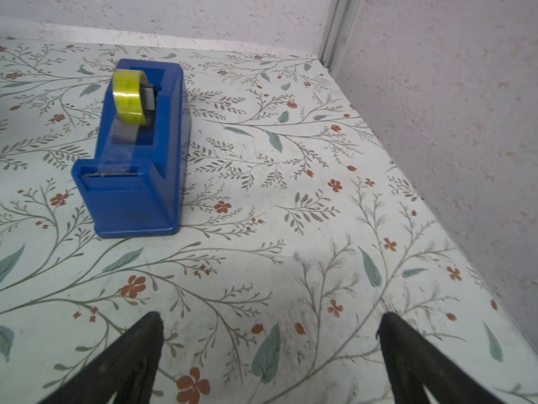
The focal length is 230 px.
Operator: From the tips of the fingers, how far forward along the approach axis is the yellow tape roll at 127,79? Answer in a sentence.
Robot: Depth-wise, along the approach, the yellow tape roll at 127,79 lies in front of the fingers by 13.4 centimetres.
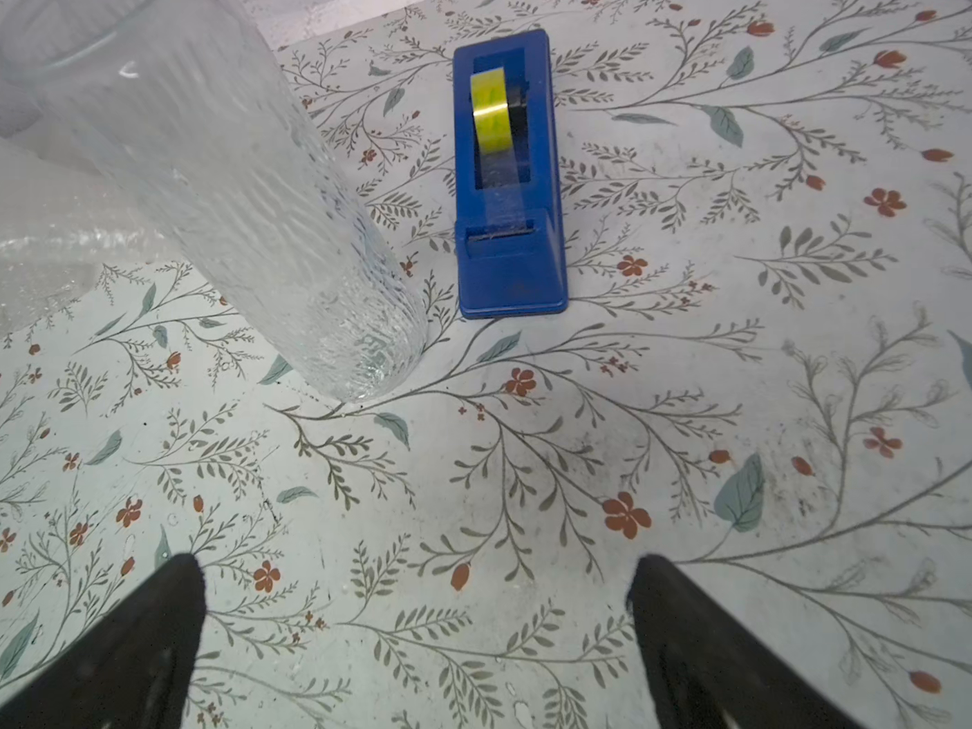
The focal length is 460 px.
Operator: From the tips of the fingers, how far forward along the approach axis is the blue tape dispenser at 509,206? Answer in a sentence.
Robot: Depth-wise, along the approach, the blue tape dispenser at 509,206 lies in front of the fingers by 16.1 centimetres.
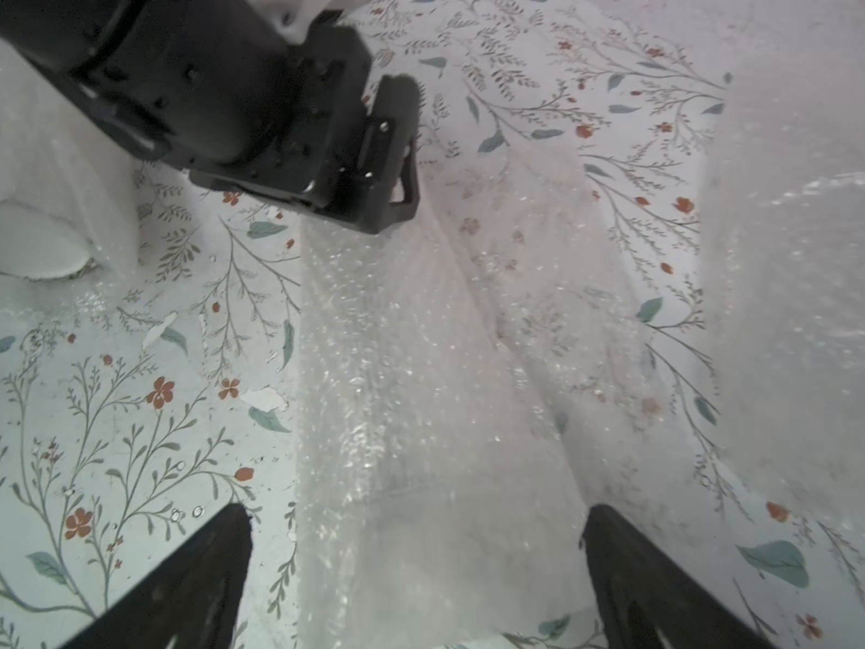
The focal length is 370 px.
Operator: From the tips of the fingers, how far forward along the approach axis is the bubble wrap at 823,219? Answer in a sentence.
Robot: Depth-wise, along the approach, the bubble wrap at 823,219 lies in front of the fingers by 14.1 centimetres.
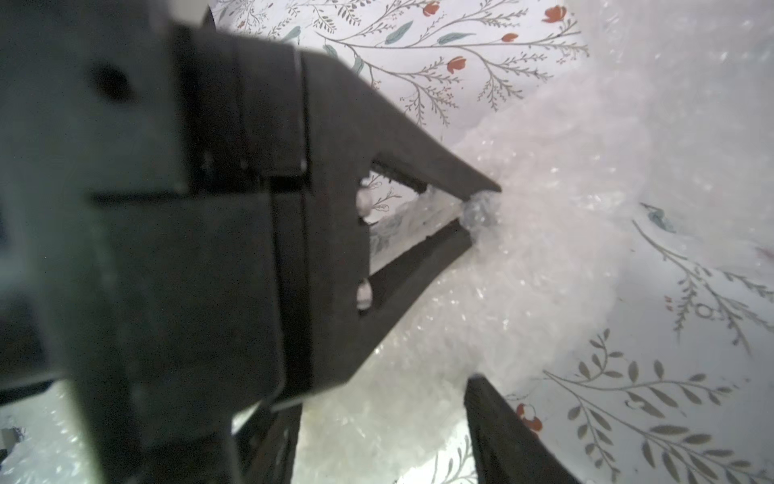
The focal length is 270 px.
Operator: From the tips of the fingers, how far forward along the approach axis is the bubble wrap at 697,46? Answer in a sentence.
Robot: Depth-wise, along the approach, the bubble wrap at 697,46 lies in front of the fingers by 6.8 centimetres.
